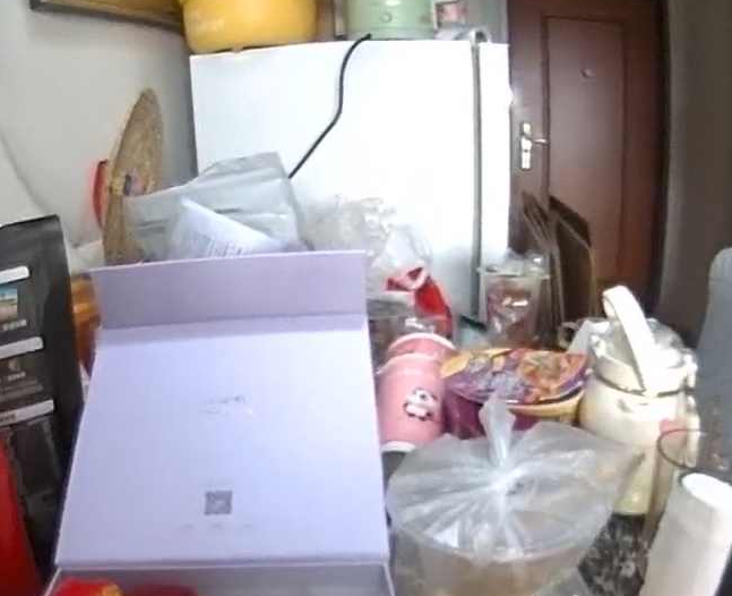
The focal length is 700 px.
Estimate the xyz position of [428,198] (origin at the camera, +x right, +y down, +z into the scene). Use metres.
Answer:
(0.099, -0.160, 1.107)

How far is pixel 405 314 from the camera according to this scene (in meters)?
0.82

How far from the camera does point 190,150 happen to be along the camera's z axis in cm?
132.3

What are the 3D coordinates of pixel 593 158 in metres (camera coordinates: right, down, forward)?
(1.272, -0.840, 3.775)

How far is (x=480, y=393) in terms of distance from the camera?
0.57m

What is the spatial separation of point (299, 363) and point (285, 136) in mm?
651

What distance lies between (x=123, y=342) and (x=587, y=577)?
415 mm

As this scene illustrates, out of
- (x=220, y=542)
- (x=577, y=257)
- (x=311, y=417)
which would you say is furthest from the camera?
(x=577, y=257)

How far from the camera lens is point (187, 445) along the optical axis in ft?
1.55

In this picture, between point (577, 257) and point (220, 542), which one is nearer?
point (220, 542)

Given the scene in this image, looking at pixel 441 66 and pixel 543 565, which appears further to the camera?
pixel 441 66

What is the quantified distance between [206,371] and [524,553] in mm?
277

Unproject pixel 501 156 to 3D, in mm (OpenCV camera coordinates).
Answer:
(215, -231, 1090)

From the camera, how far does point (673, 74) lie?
3.44m

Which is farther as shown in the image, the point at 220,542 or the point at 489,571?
the point at 220,542

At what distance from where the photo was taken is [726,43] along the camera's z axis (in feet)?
9.32

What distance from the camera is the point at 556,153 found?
150.39 inches

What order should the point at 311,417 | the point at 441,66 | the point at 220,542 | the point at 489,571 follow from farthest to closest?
the point at 441,66 → the point at 311,417 → the point at 220,542 → the point at 489,571

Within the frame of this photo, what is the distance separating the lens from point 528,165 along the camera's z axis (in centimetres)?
386.5

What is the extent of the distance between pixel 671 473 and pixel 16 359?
0.49m

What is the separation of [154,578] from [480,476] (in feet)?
0.73

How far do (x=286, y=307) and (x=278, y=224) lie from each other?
0.504 ft

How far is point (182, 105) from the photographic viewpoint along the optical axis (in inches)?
49.87
